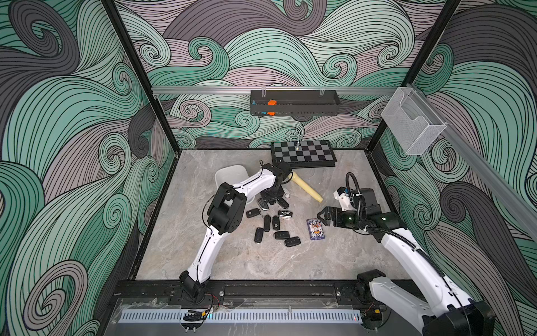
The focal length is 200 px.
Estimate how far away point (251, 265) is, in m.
0.817
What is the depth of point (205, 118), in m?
1.120
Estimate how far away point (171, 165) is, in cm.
121.7
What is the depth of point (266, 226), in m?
0.911
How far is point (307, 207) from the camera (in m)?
0.992
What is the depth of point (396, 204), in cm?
104.0
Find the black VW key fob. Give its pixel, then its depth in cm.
(255, 212), 95.9 cm
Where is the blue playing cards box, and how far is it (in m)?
(314, 225), 0.903 m
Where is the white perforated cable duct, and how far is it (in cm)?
(285, 316), 70.7 cm
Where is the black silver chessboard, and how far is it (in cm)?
(291, 154), 116.4 cm
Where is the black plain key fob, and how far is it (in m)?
(267, 218), 0.936 m
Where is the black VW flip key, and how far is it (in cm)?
(276, 222), 92.5 cm
